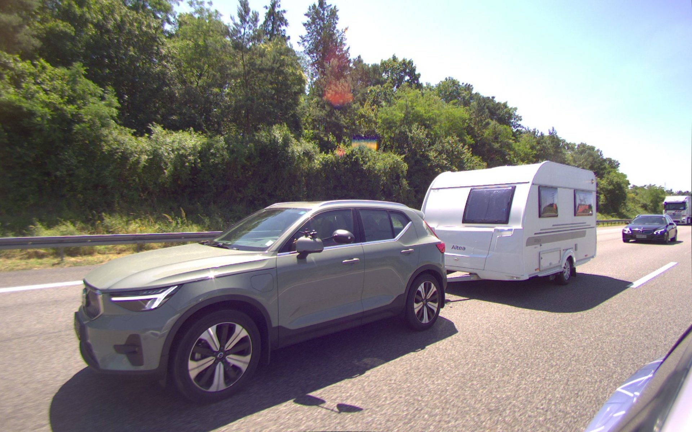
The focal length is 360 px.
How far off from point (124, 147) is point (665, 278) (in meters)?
18.4

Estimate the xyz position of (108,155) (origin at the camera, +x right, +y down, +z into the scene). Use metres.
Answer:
(-9.67, -2.26, 14.87)

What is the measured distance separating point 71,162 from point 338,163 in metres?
13.5

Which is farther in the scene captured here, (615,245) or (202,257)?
(615,245)

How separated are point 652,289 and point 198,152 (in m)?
16.7

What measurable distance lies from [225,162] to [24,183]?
777 cm

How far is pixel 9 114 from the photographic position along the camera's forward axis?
13166mm

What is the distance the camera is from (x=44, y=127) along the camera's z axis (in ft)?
43.2

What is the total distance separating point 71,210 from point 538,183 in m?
15.8

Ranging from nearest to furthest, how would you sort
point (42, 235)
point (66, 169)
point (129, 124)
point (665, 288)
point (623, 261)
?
point (665, 288), point (623, 261), point (42, 235), point (66, 169), point (129, 124)

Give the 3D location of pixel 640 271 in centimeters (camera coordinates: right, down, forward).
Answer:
(747, 145, 894)

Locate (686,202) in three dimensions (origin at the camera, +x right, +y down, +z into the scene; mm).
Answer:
(48552, -1239, 50398)

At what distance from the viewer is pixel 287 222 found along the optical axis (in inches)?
190

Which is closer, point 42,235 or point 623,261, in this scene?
point 623,261

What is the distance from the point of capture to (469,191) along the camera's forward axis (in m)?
7.52

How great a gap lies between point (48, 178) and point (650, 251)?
23329 millimetres

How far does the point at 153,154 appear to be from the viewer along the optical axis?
636 inches

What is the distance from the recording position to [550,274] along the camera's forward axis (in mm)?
7417

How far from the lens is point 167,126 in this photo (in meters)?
19.5

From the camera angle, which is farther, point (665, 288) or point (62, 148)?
point (62, 148)

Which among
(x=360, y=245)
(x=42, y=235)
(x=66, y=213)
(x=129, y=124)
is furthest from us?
(x=129, y=124)

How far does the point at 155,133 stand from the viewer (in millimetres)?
17097

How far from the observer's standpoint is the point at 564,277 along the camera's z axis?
7.59 metres
